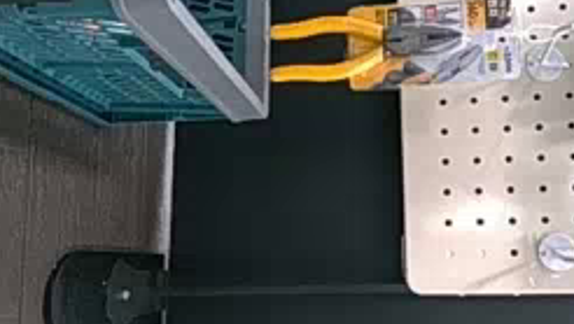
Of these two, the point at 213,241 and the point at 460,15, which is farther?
the point at 213,241

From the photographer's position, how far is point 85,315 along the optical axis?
42.1cm

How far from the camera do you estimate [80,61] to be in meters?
0.359

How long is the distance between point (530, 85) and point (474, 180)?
108mm

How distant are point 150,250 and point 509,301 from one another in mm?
372

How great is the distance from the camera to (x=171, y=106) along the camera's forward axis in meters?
0.453

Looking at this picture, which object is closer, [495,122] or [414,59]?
[414,59]

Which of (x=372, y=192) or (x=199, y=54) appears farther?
(x=372, y=192)

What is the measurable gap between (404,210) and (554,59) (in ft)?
0.667

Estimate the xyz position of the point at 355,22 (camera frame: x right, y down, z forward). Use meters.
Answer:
(0.057, -0.115, 0.422)

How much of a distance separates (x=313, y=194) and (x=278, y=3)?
0.726ft

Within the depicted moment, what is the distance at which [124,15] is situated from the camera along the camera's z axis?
0.249 metres

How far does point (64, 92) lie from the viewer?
0.417 m

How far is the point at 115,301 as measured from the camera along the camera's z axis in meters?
0.455

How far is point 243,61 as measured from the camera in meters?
0.436

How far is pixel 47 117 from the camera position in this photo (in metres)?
0.413

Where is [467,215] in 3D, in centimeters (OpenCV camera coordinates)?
(17.1, 5.1, 46.6)

